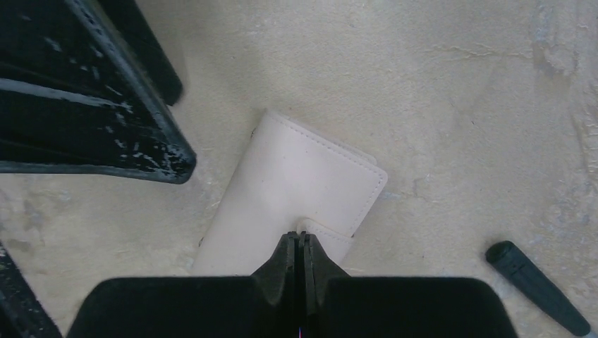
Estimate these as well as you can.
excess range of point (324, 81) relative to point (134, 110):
3.4 inches.
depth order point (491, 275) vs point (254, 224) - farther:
Point (491, 275).
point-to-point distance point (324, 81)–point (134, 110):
4.4 inches.
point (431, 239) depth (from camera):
7.7 inches.
